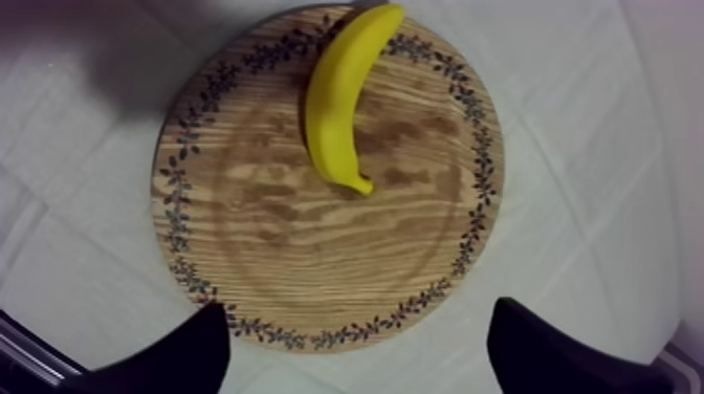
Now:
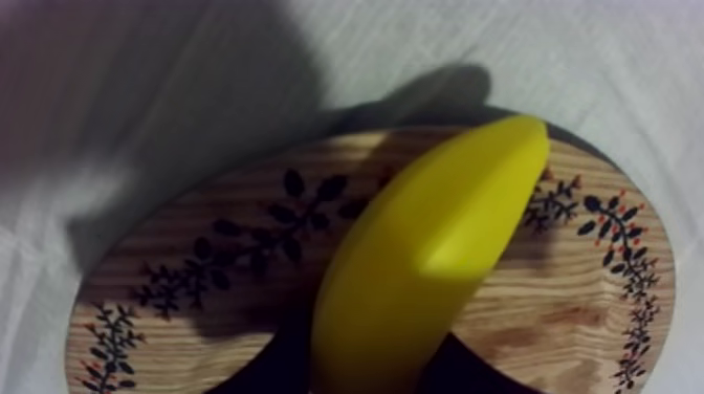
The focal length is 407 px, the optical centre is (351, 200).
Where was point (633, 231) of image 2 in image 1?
[463, 77]
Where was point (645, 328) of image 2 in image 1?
[486, 151]
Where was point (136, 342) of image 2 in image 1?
[231, 88]
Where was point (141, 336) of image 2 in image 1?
[236, 85]
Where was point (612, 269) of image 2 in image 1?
[455, 97]
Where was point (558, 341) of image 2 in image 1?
[433, 143]
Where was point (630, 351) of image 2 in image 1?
[479, 167]
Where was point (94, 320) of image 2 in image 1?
[214, 72]
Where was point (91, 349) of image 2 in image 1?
[201, 93]
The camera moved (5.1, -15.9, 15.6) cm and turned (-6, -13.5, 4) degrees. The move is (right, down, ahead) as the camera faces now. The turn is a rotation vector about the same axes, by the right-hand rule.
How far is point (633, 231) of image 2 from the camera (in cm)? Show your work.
Same point in image 1: (463, 77)
Lens distortion: too large to triangulate
Depth by eye ≈ 13.0 cm
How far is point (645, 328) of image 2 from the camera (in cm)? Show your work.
Same point in image 1: (486, 151)
Lens distortion: too large to triangulate
Depth by eye ≈ 15.9 cm
